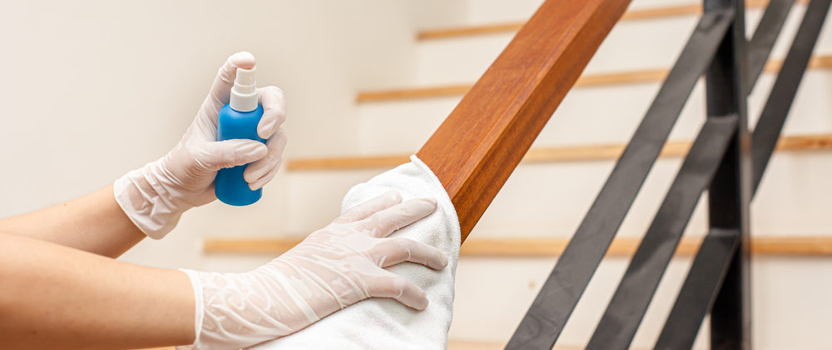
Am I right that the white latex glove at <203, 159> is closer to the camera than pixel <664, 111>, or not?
Yes
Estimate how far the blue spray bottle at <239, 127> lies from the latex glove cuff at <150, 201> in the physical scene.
About 17.9 centimetres
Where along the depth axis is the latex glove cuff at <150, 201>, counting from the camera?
About 102.0 centimetres
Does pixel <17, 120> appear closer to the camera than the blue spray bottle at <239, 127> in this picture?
No
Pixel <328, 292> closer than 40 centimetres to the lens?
No
